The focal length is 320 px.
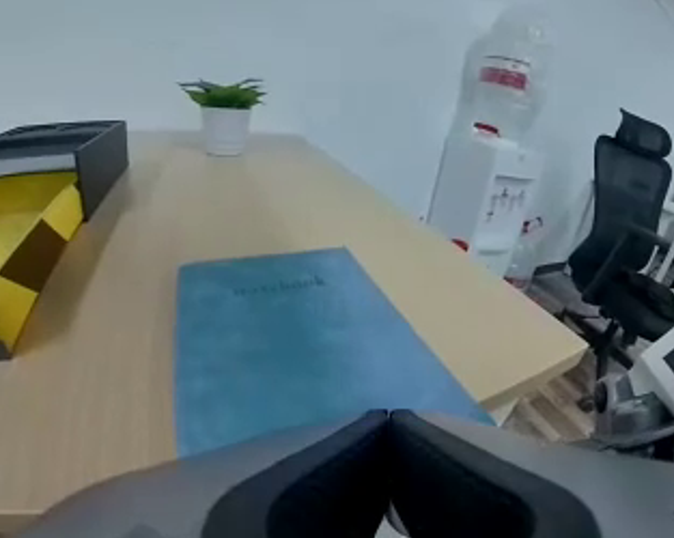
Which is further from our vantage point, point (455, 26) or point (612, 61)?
point (612, 61)

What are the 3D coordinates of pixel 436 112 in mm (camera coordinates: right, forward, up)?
(369, 1124, 600)

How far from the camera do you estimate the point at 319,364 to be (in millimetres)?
187

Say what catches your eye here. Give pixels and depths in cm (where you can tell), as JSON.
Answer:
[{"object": "small potted plant", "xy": [225, 106], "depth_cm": 59.2}, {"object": "water dispenser", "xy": [492, 168]}, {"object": "notebook", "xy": [278, 338], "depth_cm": 20.2}]

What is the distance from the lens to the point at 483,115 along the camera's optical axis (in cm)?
105.3

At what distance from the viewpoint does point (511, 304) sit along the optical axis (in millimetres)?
276

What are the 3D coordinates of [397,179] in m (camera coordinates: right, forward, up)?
(0.231, 1.219, 0.349)

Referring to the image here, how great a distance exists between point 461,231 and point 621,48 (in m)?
1.661

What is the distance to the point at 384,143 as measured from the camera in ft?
3.673

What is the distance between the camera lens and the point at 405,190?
125.6cm

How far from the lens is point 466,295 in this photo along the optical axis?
282mm

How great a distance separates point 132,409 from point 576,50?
2.015m

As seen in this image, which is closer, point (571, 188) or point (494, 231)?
point (494, 231)

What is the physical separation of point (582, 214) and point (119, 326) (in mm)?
2527

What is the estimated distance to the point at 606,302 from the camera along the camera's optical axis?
0.995 m

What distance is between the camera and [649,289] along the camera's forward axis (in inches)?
36.49

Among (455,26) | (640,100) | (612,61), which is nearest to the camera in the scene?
(455,26)

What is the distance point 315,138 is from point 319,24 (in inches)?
14.13
